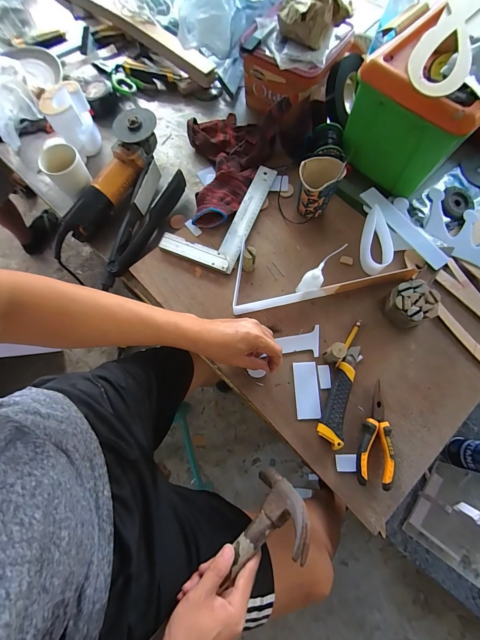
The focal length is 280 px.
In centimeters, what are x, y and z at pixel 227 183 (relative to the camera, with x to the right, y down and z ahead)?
(-2.7, -28.4, 58.6)

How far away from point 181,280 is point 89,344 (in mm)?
212

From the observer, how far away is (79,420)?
0.418 m

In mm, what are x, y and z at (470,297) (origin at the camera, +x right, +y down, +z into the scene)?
(427, -42, 523)

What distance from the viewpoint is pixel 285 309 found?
0.522m

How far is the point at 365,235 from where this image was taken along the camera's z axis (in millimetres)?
547

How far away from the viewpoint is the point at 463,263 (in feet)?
1.812

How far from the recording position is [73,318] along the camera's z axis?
0.342m

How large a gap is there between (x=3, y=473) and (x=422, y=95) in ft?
2.372

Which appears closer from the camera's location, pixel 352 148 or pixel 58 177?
pixel 58 177

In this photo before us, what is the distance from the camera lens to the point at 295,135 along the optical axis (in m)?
0.647

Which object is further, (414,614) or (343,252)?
(414,614)

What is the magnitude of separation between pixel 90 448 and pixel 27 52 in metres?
0.916

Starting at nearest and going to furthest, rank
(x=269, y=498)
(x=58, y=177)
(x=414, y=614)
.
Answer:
1. (x=269, y=498)
2. (x=58, y=177)
3. (x=414, y=614)

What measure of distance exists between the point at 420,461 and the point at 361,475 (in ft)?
0.337

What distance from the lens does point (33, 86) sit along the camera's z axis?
2.107 ft

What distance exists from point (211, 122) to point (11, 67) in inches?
17.58

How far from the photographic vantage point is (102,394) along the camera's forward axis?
0.473m

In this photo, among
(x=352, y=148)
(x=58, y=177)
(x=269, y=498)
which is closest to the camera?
(x=269, y=498)

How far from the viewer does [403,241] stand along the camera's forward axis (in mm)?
558

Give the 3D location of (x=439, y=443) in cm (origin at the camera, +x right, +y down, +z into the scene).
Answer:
(31.6, 19.7, 44.9)

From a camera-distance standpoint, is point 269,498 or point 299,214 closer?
point 269,498

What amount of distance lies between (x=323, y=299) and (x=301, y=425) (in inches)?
8.96
